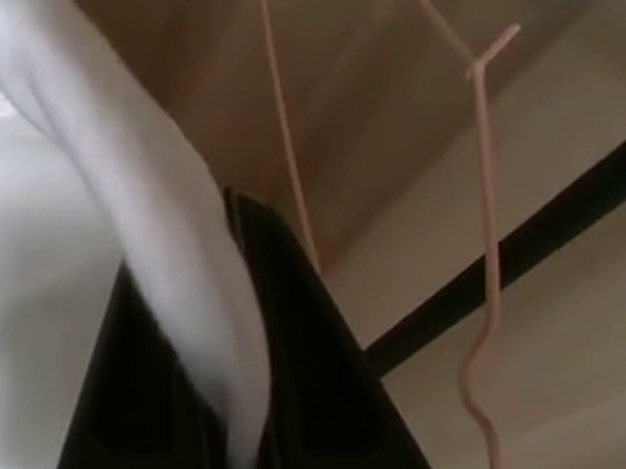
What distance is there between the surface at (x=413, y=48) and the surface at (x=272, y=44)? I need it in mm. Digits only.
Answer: 110
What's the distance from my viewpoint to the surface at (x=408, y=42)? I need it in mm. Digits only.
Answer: 562
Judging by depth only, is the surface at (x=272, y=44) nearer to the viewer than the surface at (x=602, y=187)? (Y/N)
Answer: N
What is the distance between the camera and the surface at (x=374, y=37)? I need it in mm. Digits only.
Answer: 566
